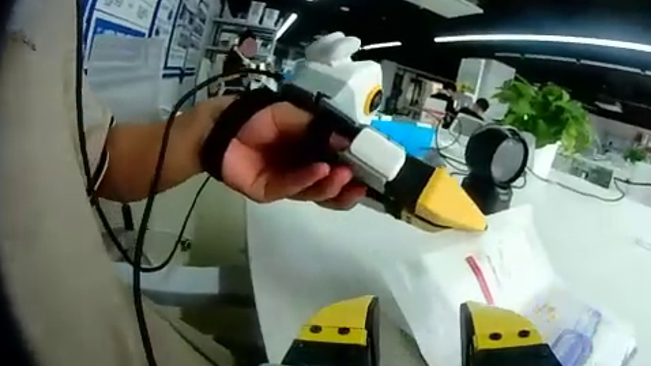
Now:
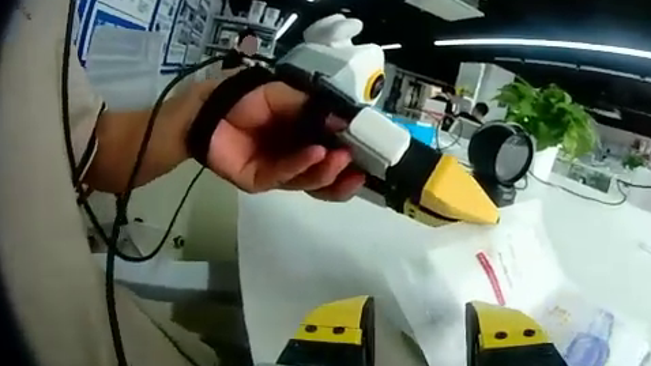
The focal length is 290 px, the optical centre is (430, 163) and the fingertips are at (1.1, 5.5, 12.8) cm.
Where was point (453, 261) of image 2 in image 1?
[445, 264]
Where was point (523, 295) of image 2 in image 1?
[512, 294]
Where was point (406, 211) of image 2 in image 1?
[403, 218]
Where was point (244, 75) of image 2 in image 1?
[251, 96]
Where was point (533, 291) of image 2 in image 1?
[522, 290]
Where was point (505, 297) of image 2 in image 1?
[494, 296]
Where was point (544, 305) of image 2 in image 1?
[533, 303]
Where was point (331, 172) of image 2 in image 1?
[335, 186]
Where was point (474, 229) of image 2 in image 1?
[463, 235]
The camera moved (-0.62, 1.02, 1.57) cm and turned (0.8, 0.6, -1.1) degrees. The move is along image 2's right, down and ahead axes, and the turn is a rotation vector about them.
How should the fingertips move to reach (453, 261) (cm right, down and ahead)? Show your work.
Match in image 1: (445, 264)
Lens distortion: small
Corrected for the turn = (445, 264) rotated by (-0.8, -0.6, 1.1) degrees = (440, 269)
Shift in x = 440 - 453 = -13 px
Pixels from centre = 440 - 430 = 10 px
Depth = (focal length · move right - pixels from centre · move ahead) / shift = (290 · (-0.62) - 10 · 1.57) / (-13) = (-179.8 - 15.7) / (-13) = -195.5 / (-13) = 15.0 cm
Right of the camera ≈ 1.2 cm
Down from the camera ≈ 5.4 cm
From the fingertips = (right, down, depth) - fingertips = (1.2, 5.4, 15.0) - (1.1, 5.5, 12.8) = (0.1, -0.1, 2.2) cm
Between the fingers? no
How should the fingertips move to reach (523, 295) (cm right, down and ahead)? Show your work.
Match in image 1: (512, 294)
Lens distortion: too large to triangulate
Depth ≈ 16.9 cm
Right of the camera ≈ 6.1 cm
Down from the camera ≈ 8.7 cm
From the fingertips = (right, down, depth) - fingertips = (6.1, 8.7, 16.9) - (1.1, 5.5, 12.8) = (5.0, 3.2, 4.1) cm
Between the fingers? no
